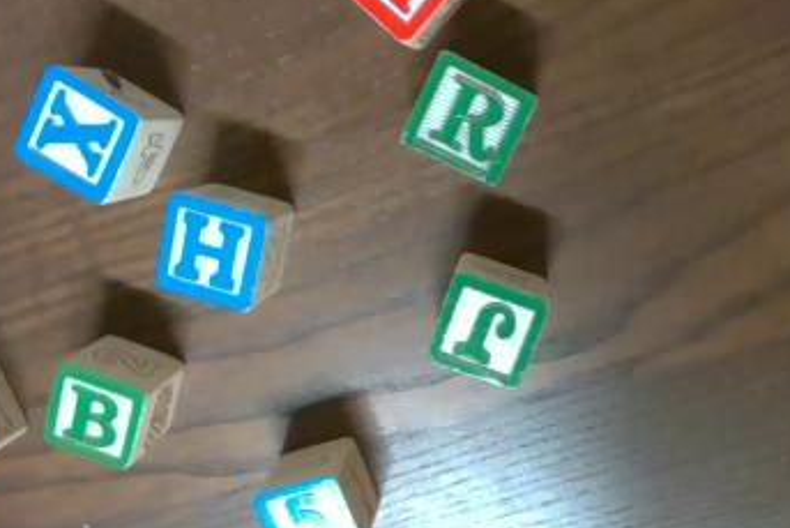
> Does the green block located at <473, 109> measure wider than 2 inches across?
nope
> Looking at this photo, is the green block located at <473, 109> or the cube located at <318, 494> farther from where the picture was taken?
the cube
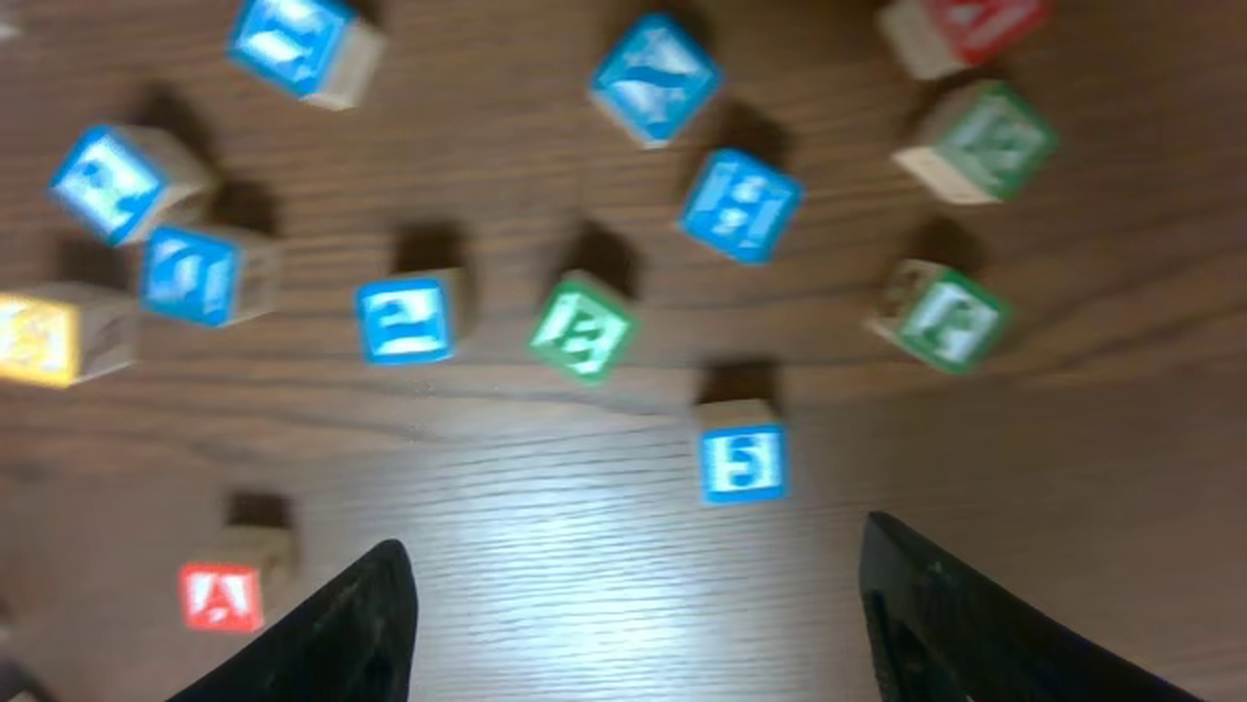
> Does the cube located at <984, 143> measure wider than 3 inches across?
nope
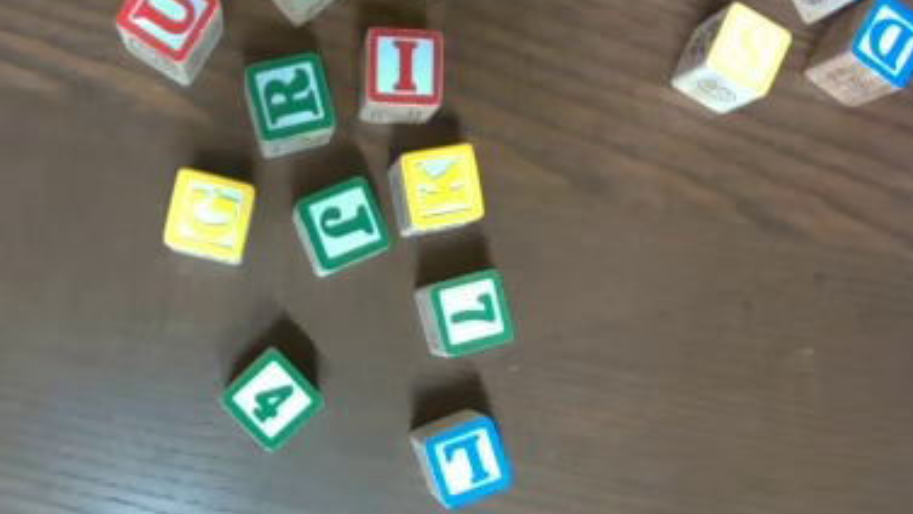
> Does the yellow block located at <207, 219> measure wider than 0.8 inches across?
yep
